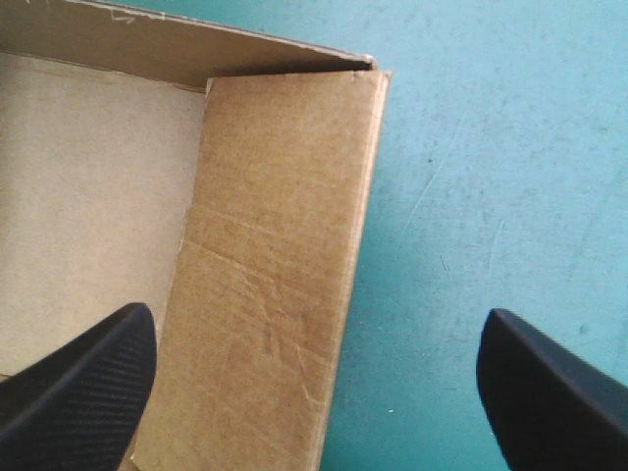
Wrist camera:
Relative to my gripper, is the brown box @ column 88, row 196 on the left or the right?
left

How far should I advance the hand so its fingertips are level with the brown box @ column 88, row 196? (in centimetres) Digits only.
15.3

